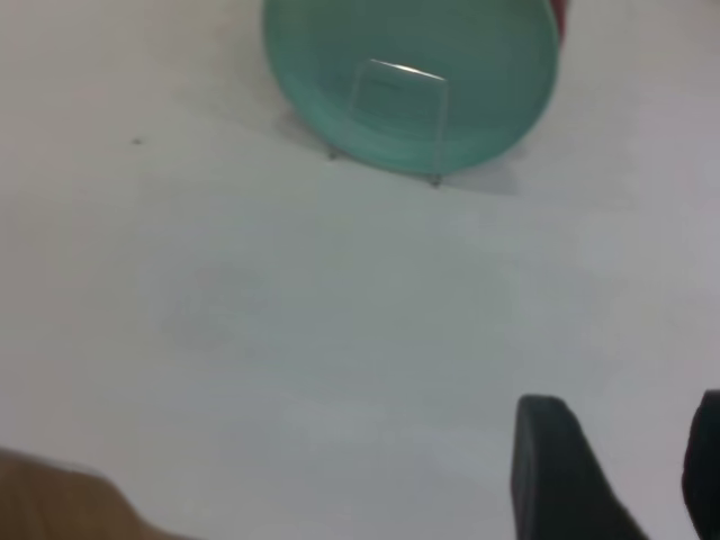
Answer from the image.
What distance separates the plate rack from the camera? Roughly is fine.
Around 52 centimetres
